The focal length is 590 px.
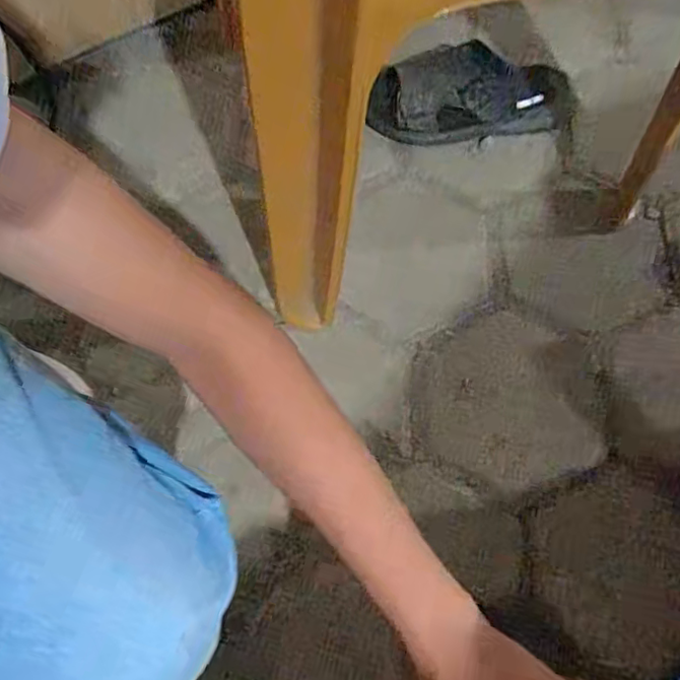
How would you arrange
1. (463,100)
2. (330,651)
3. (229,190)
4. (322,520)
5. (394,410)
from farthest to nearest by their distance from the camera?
(229,190)
(463,100)
(394,410)
(330,651)
(322,520)

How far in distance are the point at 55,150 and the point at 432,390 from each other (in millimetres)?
461

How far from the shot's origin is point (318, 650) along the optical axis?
0.565 m

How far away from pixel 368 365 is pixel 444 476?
14.2cm

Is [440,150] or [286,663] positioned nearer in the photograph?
[286,663]

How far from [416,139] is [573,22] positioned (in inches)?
9.38

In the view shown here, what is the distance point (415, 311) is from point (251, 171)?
0.274m

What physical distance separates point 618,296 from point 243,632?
20.86 inches

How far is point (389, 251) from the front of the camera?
71.4cm

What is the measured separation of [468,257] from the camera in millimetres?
705

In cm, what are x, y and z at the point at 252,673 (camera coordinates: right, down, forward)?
(-8.3, 31.6, 56.3)

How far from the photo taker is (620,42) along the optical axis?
2.486 feet

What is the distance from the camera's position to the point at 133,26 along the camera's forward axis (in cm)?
78.3

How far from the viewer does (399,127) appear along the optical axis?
0.737 meters

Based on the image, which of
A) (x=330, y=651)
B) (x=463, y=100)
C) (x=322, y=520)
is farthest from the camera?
(x=463, y=100)

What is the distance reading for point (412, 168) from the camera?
736 millimetres

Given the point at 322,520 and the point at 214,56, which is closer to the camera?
the point at 322,520

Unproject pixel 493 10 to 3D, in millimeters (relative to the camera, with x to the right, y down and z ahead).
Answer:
(180, -385, 693)

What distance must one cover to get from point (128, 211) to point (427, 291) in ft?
1.429

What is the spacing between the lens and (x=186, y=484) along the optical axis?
0.391 m

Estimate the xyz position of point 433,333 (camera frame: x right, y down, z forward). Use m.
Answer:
(0.106, -0.007, 0.672)

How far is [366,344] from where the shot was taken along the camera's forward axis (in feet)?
2.184
